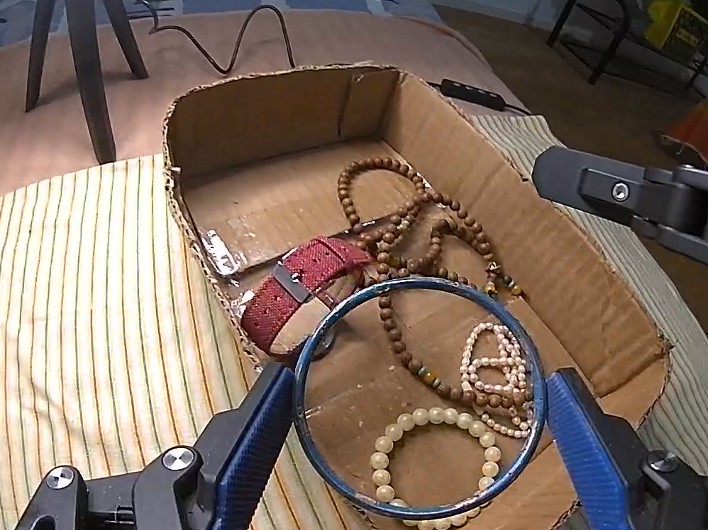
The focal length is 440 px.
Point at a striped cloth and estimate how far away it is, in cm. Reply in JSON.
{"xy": [102, 354], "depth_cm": 16.5}
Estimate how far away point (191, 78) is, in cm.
31.7
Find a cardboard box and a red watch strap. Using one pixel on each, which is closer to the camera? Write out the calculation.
Cardboard box: pixel (256, 152), depth ~ 25.9 cm
Red watch strap: pixel (303, 274), depth ~ 16.2 cm
Comparison: 16.2 < 25.9
Closer: red watch strap
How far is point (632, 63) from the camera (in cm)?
202.7
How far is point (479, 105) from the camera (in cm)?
42.3
